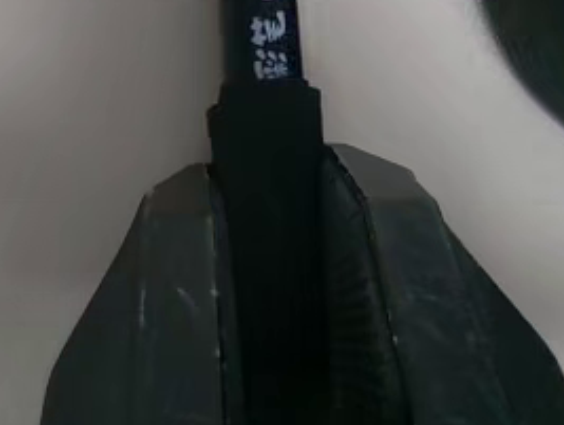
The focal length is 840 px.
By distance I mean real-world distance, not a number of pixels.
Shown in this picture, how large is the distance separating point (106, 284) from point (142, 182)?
2.3cm

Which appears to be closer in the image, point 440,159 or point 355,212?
point 355,212

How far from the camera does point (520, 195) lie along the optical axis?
11.5cm

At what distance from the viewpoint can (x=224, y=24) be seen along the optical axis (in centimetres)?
9.8

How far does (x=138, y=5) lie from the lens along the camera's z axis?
0.097 m

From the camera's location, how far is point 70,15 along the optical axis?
9.5cm

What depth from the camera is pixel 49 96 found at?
9.4 cm

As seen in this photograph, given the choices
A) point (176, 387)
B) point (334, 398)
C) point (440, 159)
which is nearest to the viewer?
point (176, 387)

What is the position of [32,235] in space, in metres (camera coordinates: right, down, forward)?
(-0.028, 0.003, 0.092)

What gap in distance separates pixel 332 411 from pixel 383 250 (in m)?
0.023

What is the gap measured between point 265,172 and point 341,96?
1.8 centimetres

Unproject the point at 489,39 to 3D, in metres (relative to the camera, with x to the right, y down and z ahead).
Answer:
(0.028, -0.024, 0.115)

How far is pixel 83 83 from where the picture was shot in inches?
3.73

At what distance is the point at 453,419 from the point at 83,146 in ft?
0.168

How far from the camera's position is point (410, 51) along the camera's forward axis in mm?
110

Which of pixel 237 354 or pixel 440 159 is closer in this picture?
pixel 237 354

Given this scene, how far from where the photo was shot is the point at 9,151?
0.302 ft

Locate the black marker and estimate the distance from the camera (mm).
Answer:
(271, 146), 95 mm
